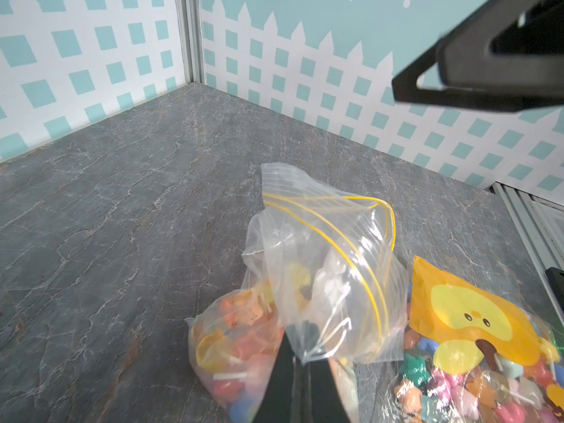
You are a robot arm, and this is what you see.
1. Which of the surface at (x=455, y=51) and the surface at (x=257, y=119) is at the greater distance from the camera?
The surface at (x=257, y=119)
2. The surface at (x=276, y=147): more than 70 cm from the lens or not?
No
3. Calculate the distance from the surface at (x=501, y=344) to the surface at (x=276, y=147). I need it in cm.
38.4 cm
